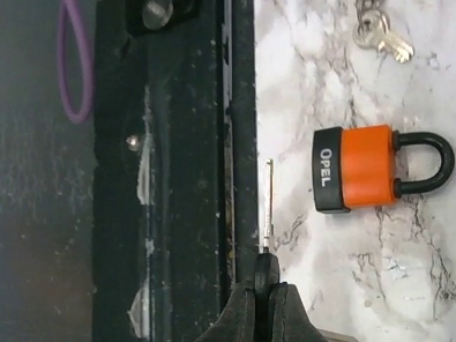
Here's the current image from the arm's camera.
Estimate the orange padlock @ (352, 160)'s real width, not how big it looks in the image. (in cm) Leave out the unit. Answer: 4
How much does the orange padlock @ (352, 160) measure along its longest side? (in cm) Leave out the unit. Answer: 7
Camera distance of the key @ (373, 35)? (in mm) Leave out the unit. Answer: 259
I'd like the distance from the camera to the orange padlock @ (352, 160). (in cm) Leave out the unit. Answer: 24
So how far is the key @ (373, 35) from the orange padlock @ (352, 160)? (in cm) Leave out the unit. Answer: 8
